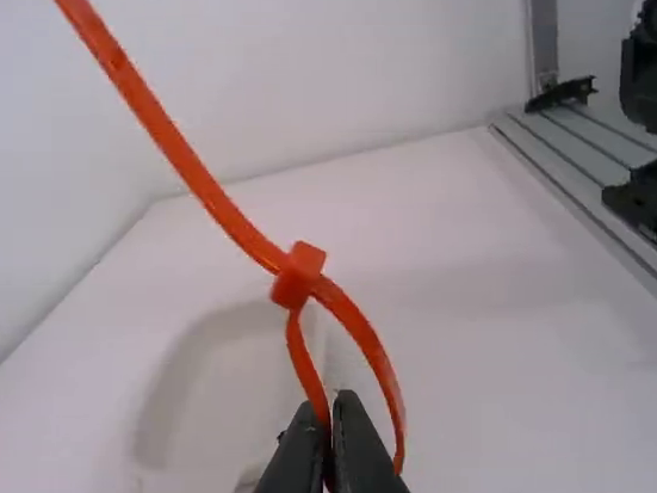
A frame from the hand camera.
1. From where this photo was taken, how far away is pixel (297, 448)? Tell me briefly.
Seen from the camera, pixel (297, 448) lies at a depth of 7.0cm.
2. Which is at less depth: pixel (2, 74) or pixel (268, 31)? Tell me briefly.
Between pixel (2, 74) and pixel (268, 31), the one that comes first in depth is pixel (2, 74).
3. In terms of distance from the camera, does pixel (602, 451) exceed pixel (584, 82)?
Nope
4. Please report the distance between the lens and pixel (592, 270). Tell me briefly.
The range from the camera to pixel (592, 270) is 41.7cm.
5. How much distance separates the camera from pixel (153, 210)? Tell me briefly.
Along the camera's viewing axis, pixel (153, 210) is 92.4cm out.
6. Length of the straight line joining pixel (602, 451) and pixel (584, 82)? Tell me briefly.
The 3D distance between pixel (602, 451) and pixel (584, 82) comes to 63.0cm.
